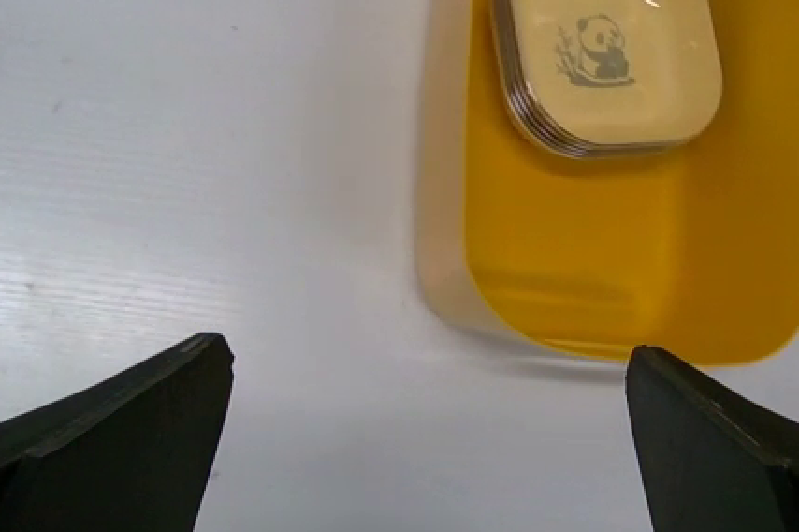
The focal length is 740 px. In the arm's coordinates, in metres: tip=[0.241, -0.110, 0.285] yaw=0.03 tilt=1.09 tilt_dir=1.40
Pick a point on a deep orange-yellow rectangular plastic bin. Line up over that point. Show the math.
Deep orange-yellow rectangular plastic bin: at (682, 251)
Spot straight below the gripper: (268, 379)
Offset right in the image ≈ 0.263 m
Offset up in the image ≈ 0.088 m
Image right, in the arm's axes = (cos(yaw), sin(yaw)) = (cos(0.03), sin(0.03)) = (1.000, 0.030)
Image up, in the arm's axes = (-sin(yaw), cos(yaw)) = (-0.030, 1.000)
Move = offset right × image right + offset up × image up = 0.263 × (1.000, 0.030) + 0.088 × (-0.030, 1.000) = (0.260, 0.096) m
Goal = tip + move = (0.241, -0.110) + (0.260, 0.096) = (0.501, -0.014) m
Distance to move = √(0.260² + 0.096²) = 0.277 m
Lined up before the move (within 0.02 m)? 0.277 ≥ 0.02, so no
